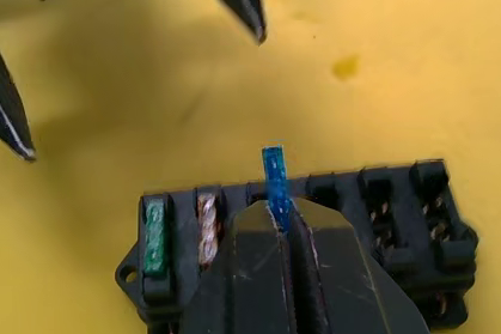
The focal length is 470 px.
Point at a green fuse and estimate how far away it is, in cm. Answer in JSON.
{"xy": [156, 256], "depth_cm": 12.1}
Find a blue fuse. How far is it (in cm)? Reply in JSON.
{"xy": [280, 202], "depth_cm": 9.9}
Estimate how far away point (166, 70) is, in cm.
19.8
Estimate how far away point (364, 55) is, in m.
0.19
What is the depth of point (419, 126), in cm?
17.3
